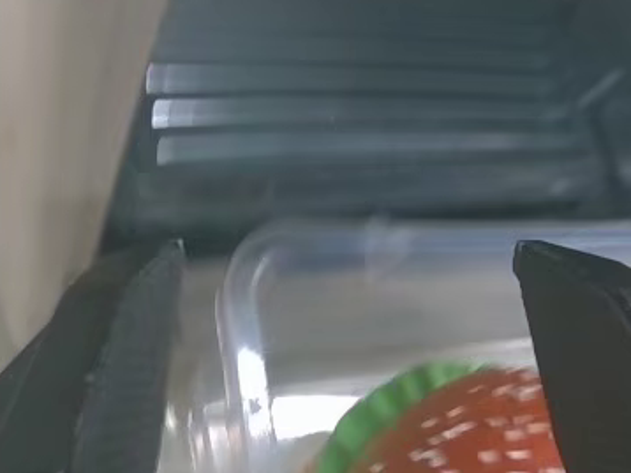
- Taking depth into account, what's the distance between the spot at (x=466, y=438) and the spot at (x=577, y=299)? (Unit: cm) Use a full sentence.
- The direct distance between the spot at (x=466, y=438) and the spot at (x=577, y=299) works out to 7.2 centimetres.
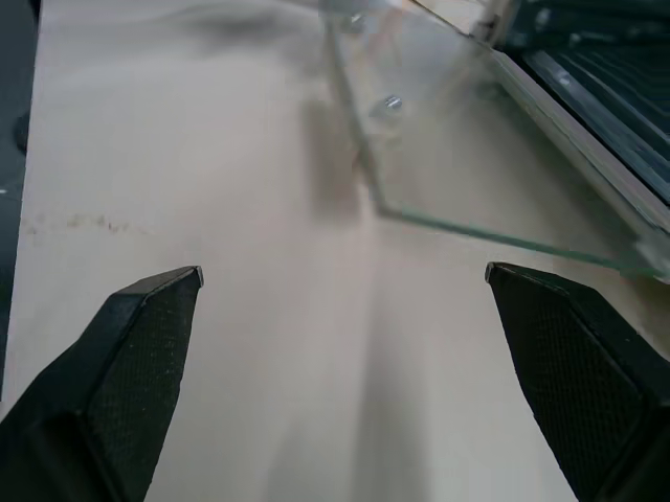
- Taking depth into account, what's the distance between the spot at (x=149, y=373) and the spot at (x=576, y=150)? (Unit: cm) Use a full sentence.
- The direct distance between the spot at (x=149, y=373) and the spot at (x=576, y=150) works out to 22.6 centimetres.
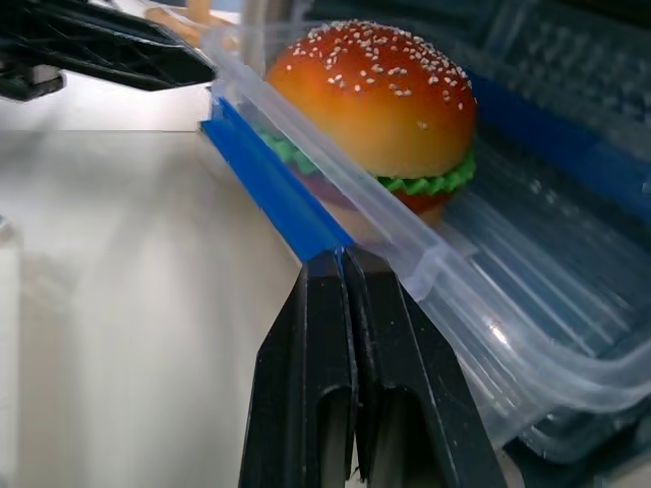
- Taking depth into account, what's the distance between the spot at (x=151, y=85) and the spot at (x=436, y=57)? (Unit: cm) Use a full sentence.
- The direct distance between the spot at (x=151, y=85) and the spot at (x=436, y=57) works out to 12.9 centimetres.
